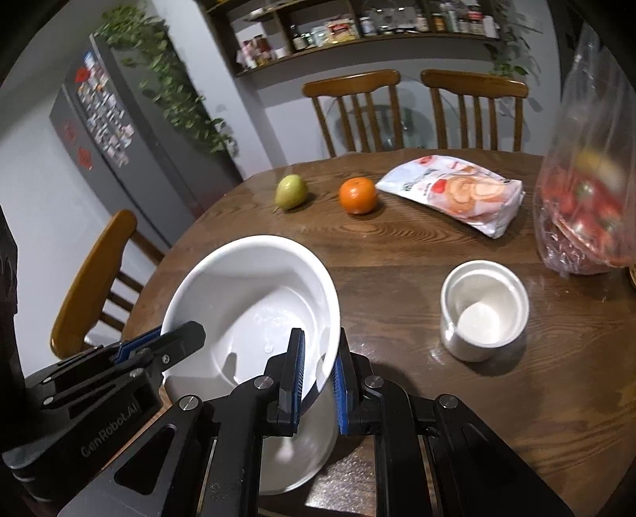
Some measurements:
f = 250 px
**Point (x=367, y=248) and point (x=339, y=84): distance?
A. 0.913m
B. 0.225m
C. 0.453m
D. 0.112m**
A

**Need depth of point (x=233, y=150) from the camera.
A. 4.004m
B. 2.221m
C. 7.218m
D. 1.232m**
D

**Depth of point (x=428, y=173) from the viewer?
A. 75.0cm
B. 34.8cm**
B

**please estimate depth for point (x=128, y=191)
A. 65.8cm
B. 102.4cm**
B

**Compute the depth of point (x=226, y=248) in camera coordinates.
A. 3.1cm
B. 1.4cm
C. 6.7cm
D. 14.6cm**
D

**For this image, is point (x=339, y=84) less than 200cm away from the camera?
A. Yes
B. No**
A

